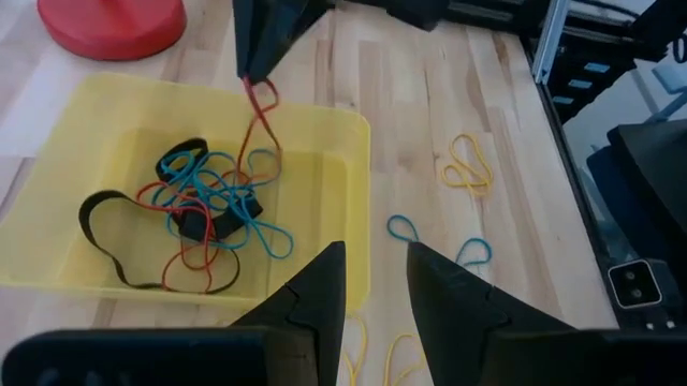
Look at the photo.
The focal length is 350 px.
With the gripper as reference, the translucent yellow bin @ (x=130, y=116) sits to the left.
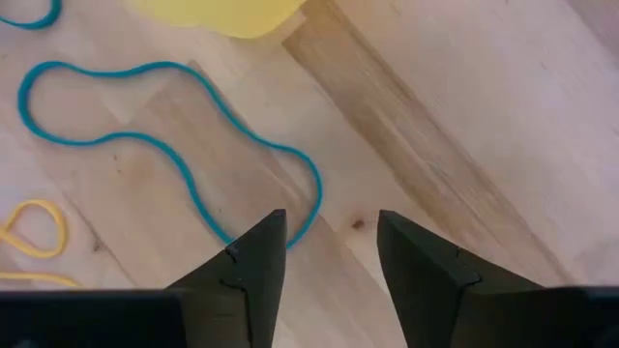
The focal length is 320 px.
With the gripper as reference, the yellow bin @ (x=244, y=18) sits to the left.
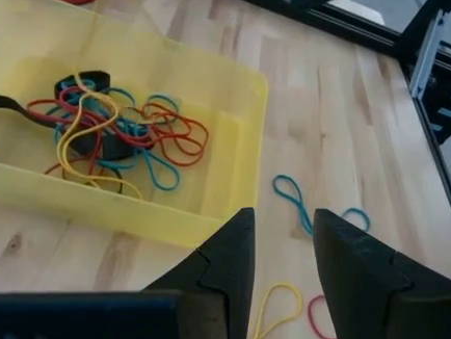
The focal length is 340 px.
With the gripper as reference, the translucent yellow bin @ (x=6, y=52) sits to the left.
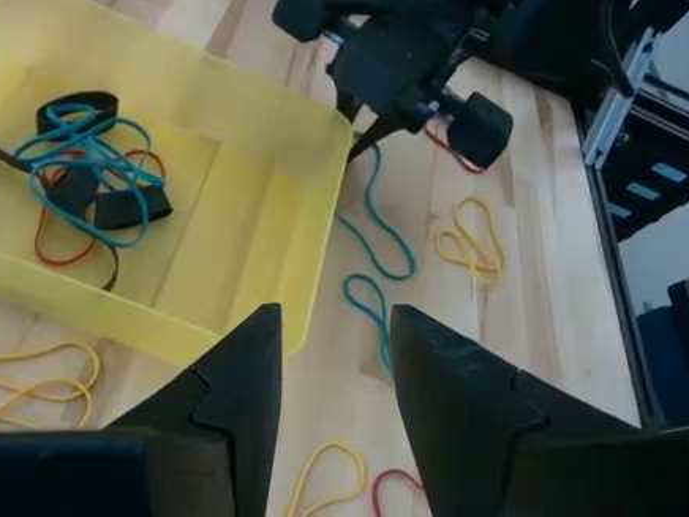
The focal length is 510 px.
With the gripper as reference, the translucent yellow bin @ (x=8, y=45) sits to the left.
